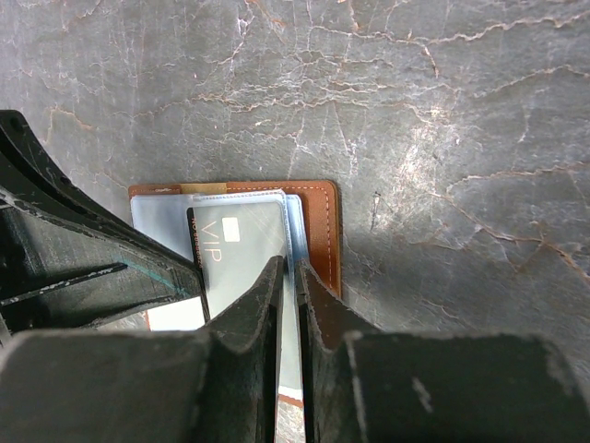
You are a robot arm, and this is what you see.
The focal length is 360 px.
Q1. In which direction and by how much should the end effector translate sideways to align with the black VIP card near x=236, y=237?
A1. Close to 2.4 cm left.

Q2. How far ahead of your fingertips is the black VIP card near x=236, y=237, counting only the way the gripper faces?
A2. 2.1 cm from the fingertips.

